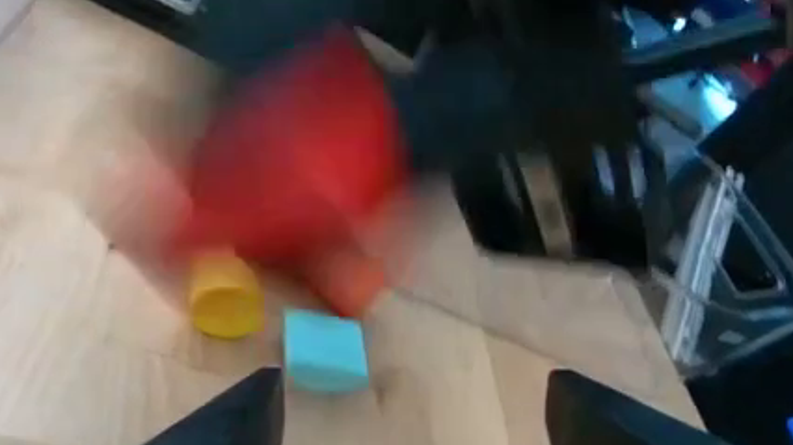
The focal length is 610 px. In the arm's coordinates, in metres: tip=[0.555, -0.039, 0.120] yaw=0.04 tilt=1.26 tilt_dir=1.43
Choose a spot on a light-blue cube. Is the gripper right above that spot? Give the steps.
Light-blue cube: pixel (322, 352)
Where the gripper would land: below the picture
Error right in the picture ≈ 0.021 m
Error up in the picture ≈ 0.102 m
Picture right, in the arm's axes = (cos(yaw), sin(yaw)) = (cos(0.04), sin(0.04)) = (0.999, 0.040)
Picture up, in the arm's axes = (-sin(yaw), cos(yaw)) = (-0.040, 0.999)
Move = error right × picture right + error up × picture up = 0.021 × (0.999, 0.040) + 0.102 × (-0.040, 0.999) = (0.017, 0.103) m
Goal = tip + move = (0.555, -0.039) + (0.017, 0.103) = (0.572, 0.064) m
Length of the move = √(0.017² + 0.103²) = 0.104 m
Lined up (within 0.02 m)? 0.104 ≥ 0.02, so no
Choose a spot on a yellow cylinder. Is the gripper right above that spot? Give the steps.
Yellow cylinder: pixel (222, 302)
Where the gripper would land: below the picture
Error right in the picture ≈ -0.023 m
Error up in the picture ≈ 0.106 m
Picture right, in the arm's axes = (cos(yaw), sin(yaw)) = (cos(0.04), sin(0.04)) = (0.999, 0.040)
Picture up, in the arm's axes = (-sin(yaw), cos(yaw)) = (-0.040, 0.999)
Move = error right × picture right + error up × picture up = -0.023 × (0.999, 0.040) + 0.106 × (-0.040, 0.999) = (-0.027, 0.105) m
Goal = tip + move = (0.555, -0.039) + (-0.027, 0.105) = (0.528, 0.066) m
Length of the move = √((-0.027)² + 0.105²) = 0.108 m
Lined up (within 0.02 m)? 0.108 ≥ 0.02, so no
